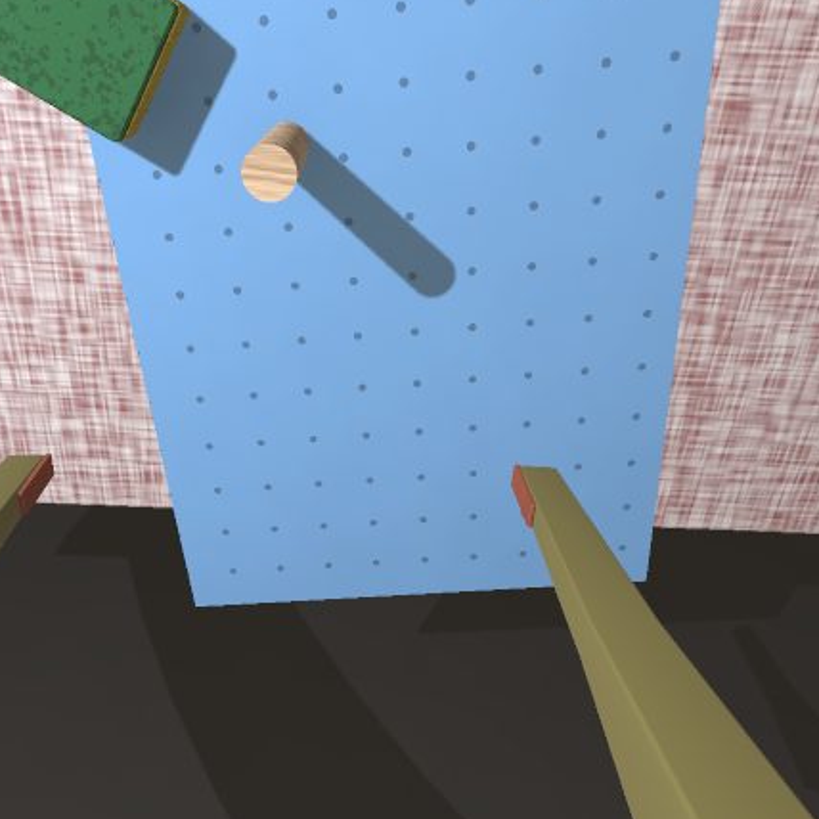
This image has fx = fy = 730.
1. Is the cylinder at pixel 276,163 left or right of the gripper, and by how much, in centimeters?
Left by 1.1 cm
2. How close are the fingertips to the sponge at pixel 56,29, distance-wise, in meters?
0.221 m
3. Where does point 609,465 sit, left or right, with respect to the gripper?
Right
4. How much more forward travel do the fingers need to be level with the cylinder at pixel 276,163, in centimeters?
13.1 cm
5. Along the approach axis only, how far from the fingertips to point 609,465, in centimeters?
20.8 cm
